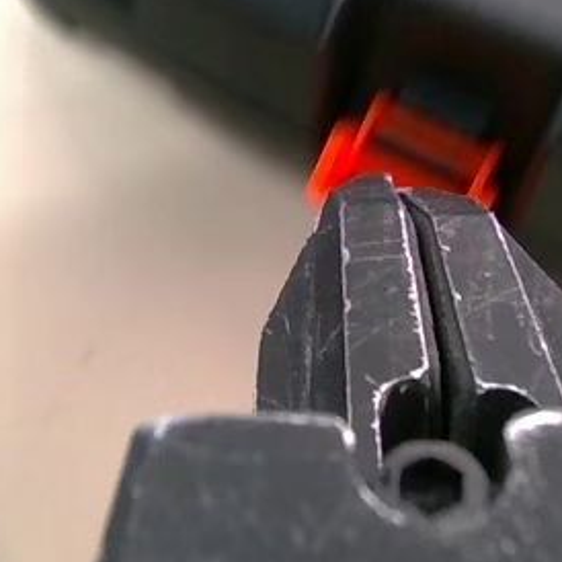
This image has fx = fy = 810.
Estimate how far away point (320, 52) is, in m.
0.130
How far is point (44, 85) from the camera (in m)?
0.191
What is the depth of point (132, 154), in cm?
18.2
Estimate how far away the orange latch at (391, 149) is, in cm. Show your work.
Real span ≈ 2.8 cm
Endpoints: (323, 148), (502, 152)
Span in pixels = √((502 - 323)² + (152 - 148)²) = 179 px
Depth = focal length · real span / span in pixels = 810 · 2.8 / 179 = 12.7 cm
